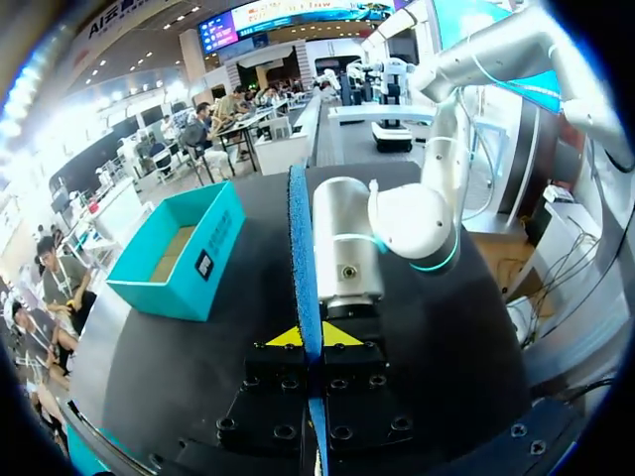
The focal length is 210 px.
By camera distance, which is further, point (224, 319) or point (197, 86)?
point (197, 86)

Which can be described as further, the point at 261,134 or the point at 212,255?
the point at 261,134

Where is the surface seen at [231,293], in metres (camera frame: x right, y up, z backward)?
(-0.191, -0.114, -0.441)

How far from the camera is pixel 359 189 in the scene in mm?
301

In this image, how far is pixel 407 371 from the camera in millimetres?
270

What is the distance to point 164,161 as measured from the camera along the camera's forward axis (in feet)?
10.80

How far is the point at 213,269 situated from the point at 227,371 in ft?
0.78

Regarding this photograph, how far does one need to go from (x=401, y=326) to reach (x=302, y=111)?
13.989 ft

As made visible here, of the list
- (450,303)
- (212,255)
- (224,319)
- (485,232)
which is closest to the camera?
(450,303)

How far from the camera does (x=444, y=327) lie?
305 millimetres

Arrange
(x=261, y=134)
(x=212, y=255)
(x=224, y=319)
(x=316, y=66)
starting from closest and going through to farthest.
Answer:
(x=224, y=319) < (x=212, y=255) < (x=261, y=134) < (x=316, y=66)

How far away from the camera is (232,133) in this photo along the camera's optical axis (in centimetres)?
252.6

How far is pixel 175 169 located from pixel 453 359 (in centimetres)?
535.6

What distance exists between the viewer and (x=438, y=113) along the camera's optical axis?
32.4cm

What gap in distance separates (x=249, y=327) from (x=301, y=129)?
2.65 metres

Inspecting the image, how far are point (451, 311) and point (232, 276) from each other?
1.602 ft

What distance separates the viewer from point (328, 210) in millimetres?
295

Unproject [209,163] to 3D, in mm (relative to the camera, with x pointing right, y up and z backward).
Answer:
(-1464, 1103, -2489)

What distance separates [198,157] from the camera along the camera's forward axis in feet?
7.55

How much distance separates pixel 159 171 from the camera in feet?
11.38

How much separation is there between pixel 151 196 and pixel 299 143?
339.8 cm

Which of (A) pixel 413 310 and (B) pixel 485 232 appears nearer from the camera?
(A) pixel 413 310

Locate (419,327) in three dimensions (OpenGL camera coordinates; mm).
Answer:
(184, -151, -319)
